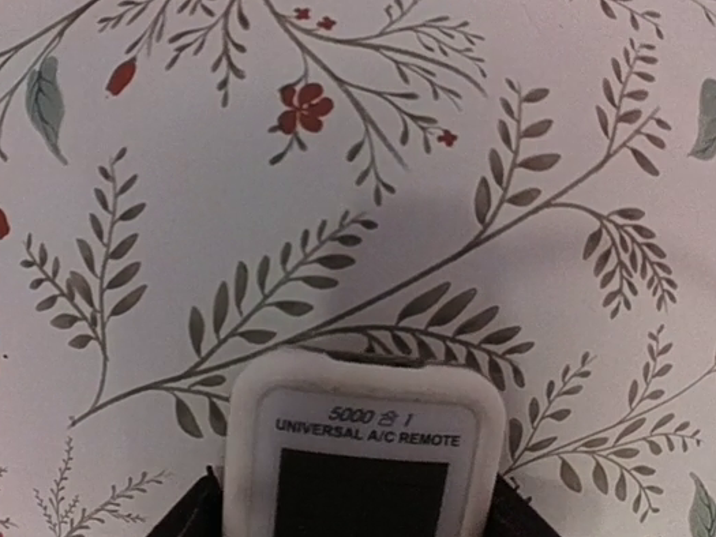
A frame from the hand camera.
The z-distance from the camera to the slim white plastic remote control near <360, 479> is 7 centimeters.
The image puts pixel <574, 526> at a depth of 10 centimeters.
Relative to the camera, pixel <574, 211> sits at a depth of 10 centimeters.
The distance from the camera to pixel <172, 78> is 10 centimeters.
A straight line from pixel <574, 526> to the slim white plastic remote control near <360, 479> would be 7 centimeters long.
